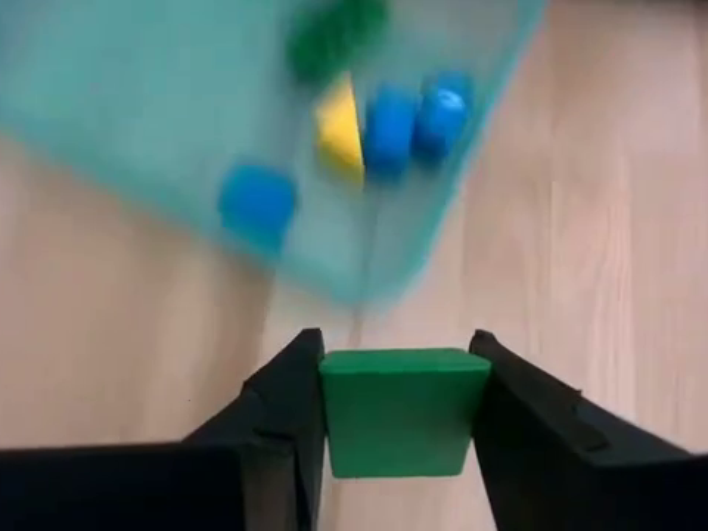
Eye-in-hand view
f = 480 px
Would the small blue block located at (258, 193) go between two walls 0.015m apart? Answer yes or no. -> No
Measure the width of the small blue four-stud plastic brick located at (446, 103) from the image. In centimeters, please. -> Approximately 2.3cm.
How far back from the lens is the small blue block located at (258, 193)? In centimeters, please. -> Its depth is about 22.4cm.
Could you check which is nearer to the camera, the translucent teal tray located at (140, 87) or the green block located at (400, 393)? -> The green block is closer.
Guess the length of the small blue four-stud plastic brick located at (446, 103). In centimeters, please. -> About 4.7cm.
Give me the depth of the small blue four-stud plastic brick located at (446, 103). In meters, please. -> It's roughly 0.234m from the lens.
